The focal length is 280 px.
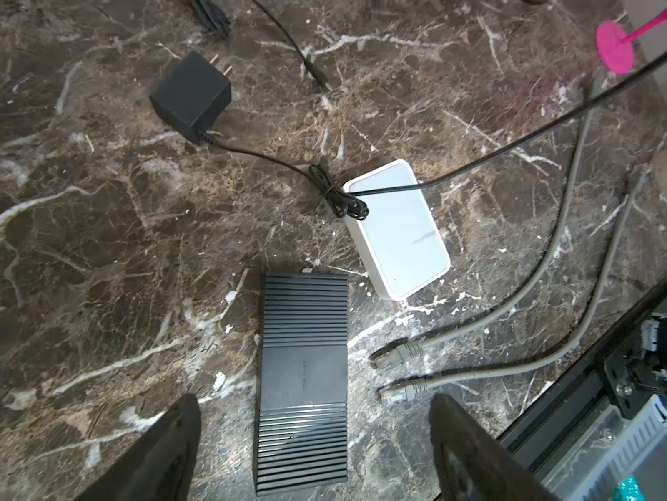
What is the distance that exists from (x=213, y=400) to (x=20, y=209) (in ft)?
0.59

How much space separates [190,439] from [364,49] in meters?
0.32

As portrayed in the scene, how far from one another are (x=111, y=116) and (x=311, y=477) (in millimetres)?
287

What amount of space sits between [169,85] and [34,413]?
0.727ft

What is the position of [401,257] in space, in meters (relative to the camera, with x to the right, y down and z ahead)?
(0.057, 0.006, 0.245)

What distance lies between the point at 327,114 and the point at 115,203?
0.617 ft

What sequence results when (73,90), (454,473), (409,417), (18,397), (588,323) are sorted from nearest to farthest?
(454,473) → (18,397) → (73,90) → (409,417) → (588,323)

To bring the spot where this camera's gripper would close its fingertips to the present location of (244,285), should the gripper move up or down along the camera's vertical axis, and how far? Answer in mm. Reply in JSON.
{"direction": "up", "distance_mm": 25}

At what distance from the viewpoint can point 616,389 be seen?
33.1 centimetres

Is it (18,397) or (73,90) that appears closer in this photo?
(18,397)

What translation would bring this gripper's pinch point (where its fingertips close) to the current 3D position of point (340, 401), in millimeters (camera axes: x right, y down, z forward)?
(12, 54, 116)

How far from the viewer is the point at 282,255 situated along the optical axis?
0.761ft

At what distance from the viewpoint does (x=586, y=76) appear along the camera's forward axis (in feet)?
1.30

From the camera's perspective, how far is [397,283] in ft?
0.79

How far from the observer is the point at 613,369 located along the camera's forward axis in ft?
1.09

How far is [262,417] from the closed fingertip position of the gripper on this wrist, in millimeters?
118

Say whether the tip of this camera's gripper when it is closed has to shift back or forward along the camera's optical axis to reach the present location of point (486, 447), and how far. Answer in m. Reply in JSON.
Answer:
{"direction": "back", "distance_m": 0.023}

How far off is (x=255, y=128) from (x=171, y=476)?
0.23 meters

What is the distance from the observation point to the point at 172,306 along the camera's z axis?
199 millimetres

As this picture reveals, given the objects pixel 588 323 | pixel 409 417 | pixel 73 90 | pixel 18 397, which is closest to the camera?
pixel 18 397

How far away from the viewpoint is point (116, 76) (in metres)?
0.20

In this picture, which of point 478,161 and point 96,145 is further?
point 478,161

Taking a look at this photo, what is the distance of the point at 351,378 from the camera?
9.48 inches

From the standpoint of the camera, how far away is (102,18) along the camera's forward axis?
204 mm

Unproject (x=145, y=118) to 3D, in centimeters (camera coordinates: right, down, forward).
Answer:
(-14.6, -9.6, 20.8)

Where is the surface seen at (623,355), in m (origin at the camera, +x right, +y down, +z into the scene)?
(0.326, 0.111, 0.340)

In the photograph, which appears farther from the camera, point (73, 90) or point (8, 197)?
point (73, 90)
